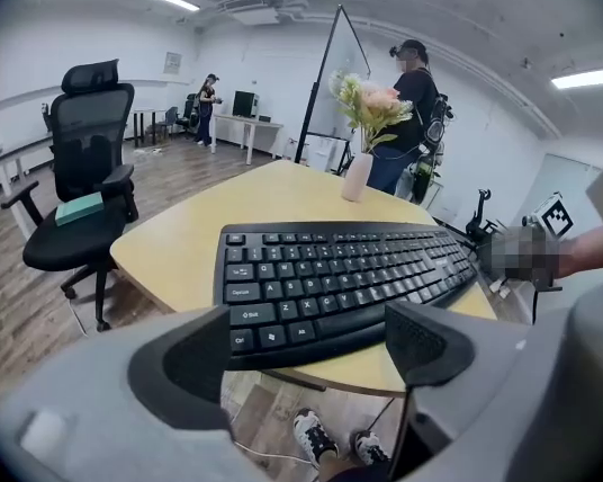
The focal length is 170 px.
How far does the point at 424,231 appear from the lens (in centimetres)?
29.5

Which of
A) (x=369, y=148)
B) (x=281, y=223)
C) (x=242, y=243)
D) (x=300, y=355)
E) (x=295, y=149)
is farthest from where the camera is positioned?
(x=295, y=149)

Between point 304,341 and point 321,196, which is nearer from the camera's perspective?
point 304,341

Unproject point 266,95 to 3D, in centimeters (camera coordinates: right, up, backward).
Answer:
(-77.0, 295.3, -273.7)

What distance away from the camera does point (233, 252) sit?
0.562ft

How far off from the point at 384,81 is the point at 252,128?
2429 mm

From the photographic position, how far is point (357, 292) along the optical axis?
173 millimetres

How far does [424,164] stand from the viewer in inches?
41.79

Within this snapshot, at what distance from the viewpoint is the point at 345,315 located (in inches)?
6.12

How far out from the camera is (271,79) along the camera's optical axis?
99.44 inches

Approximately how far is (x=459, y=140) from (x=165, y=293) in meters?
3.74

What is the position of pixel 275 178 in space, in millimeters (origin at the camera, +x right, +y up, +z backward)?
(-78, 180, -469)

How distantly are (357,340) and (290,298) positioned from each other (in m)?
0.07

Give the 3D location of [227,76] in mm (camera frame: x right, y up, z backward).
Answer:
(-1771, 3721, -2715)

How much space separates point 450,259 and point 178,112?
227.79 inches

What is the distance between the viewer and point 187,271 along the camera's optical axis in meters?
0.18

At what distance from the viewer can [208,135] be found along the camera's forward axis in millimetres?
3097

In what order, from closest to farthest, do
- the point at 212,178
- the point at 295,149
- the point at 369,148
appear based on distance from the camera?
the point at 369,148 → the point at 212,178 → the point at 295,149

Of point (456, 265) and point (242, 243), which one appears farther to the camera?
point (456, 265)

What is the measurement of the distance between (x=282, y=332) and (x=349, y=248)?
0.13 meters

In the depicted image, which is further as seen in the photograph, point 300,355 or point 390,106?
point 390,106

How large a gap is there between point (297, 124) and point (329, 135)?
2.06 metres

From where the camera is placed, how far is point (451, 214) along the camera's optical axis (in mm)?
2570
